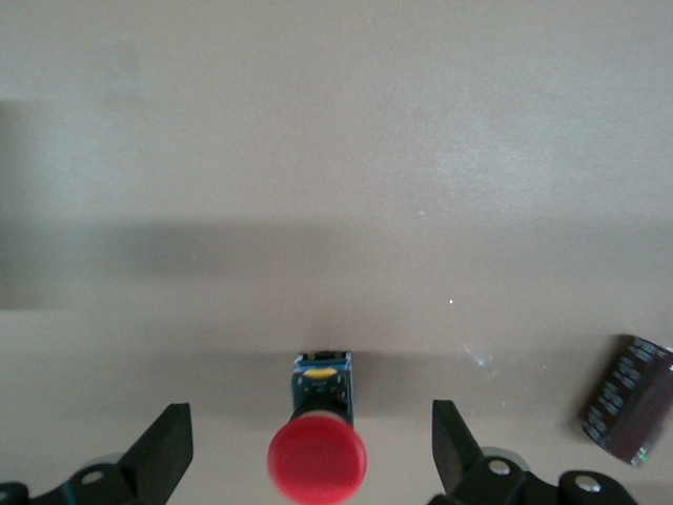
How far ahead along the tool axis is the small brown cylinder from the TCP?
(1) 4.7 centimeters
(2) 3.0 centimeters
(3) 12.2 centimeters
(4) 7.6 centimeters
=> 1
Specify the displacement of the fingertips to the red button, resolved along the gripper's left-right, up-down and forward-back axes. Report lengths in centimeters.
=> right 0.1 centimeters, then down 1.9 centimeters, then back 0.3 centimeters
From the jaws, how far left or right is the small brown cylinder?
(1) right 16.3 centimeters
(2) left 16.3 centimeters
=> 1
